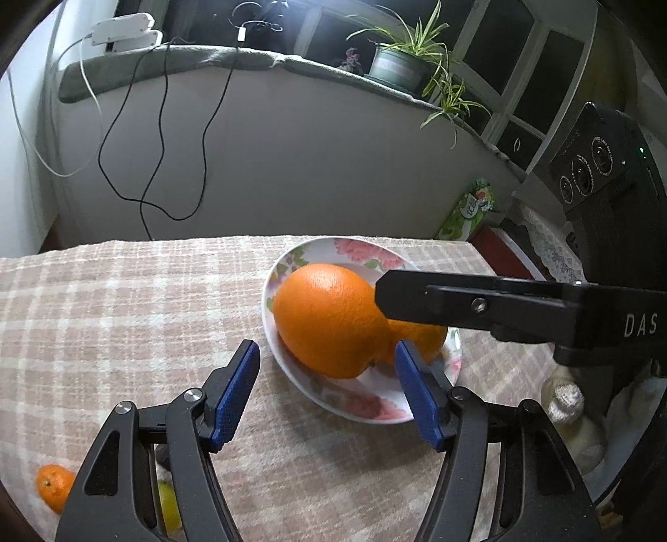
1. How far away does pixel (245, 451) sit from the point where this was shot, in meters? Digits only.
0.130
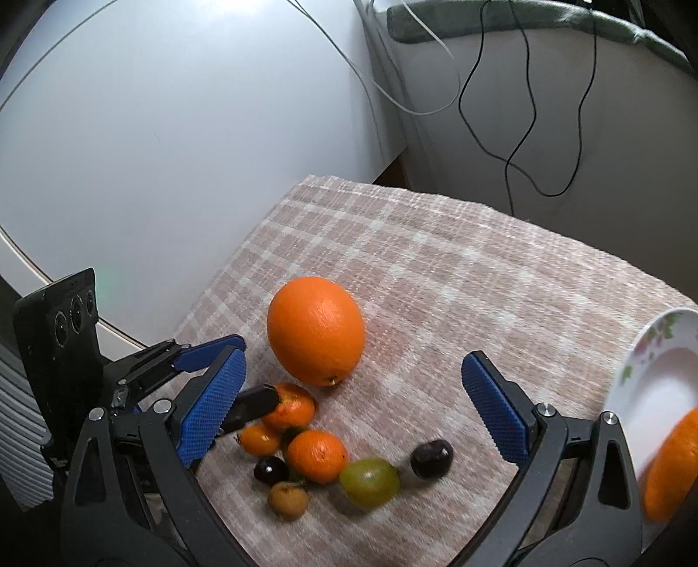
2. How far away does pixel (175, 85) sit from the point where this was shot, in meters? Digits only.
0.201
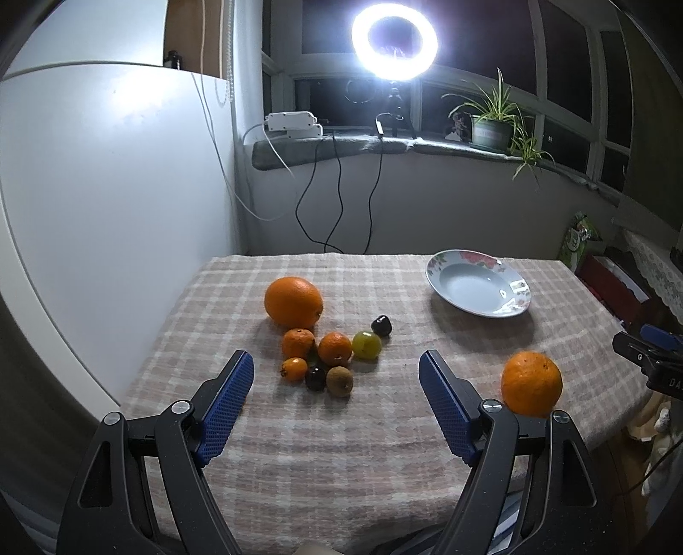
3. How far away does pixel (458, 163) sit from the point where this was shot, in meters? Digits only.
0.637
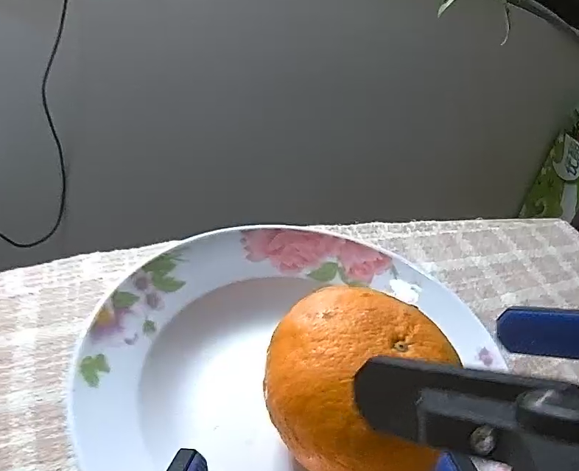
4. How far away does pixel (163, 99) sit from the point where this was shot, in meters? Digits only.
0.487
